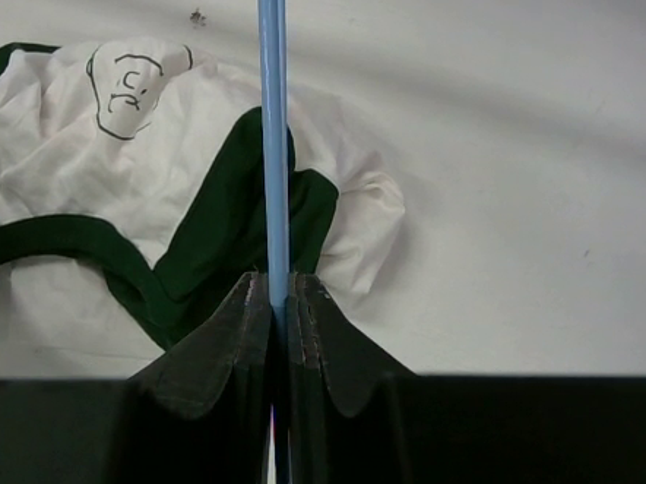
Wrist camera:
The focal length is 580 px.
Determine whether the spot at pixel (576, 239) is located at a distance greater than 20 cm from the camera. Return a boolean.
True
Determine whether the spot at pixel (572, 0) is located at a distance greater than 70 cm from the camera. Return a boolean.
False
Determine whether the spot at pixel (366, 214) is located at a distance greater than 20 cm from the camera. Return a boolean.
True
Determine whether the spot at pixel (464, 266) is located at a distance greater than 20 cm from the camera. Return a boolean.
True
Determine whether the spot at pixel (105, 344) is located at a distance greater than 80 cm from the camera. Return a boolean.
False
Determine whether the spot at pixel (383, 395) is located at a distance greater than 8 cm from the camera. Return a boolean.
False
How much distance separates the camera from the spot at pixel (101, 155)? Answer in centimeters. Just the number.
40.1
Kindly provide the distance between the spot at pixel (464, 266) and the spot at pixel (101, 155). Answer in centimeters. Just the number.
27.5
